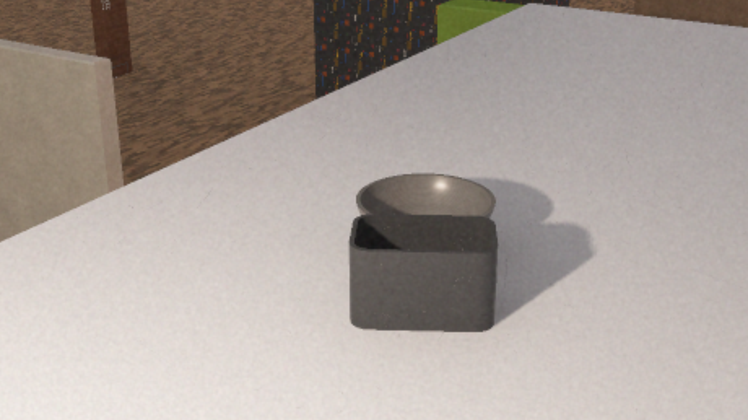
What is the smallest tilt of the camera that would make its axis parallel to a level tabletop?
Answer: about 23 deg
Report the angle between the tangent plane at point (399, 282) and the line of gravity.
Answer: about 0 deg
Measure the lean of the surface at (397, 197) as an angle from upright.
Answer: about 33 deg
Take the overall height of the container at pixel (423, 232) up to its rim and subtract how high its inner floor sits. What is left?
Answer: about 4.8 cm
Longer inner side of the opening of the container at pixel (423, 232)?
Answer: about 8.0 cm
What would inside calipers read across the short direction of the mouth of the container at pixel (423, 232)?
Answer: about 4.7 cm
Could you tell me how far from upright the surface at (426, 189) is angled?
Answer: about 28 deg
